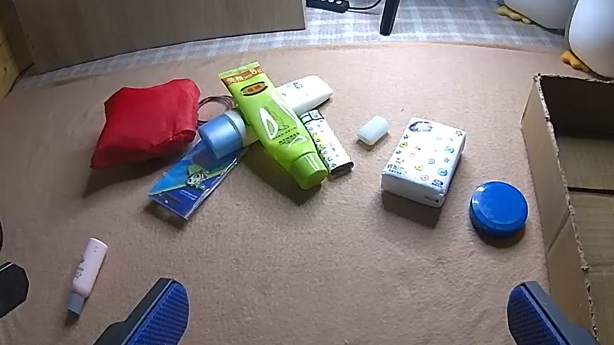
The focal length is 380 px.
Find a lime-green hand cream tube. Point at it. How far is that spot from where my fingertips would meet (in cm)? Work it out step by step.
Where the fingertips would meet: pixel (349, 277), depth: about 12.9 cm
Lime-green hand cream tube: pixel (277, 127), depth: about 34.3 cm
Forward = object depth - fingertip depth = 34.3 - 12.9 = 21.4 cm
Right of the fingertips: about -6.4 cm
Down from the fingertips: about -7.8 cm
Straight-line distance = sqrt(forward^2 + right^2 + down^2) = sqrt(21.4^2 + (-6.4)^2 + (-7.8)^2) = 23.7 cm
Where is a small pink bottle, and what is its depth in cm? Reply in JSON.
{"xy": [95, 250], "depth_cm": 28.9}
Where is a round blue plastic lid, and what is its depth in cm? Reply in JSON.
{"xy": [497, 211], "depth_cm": 29.2}
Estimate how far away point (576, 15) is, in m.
0.386
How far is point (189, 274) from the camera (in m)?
0.290
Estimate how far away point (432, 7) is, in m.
0.540
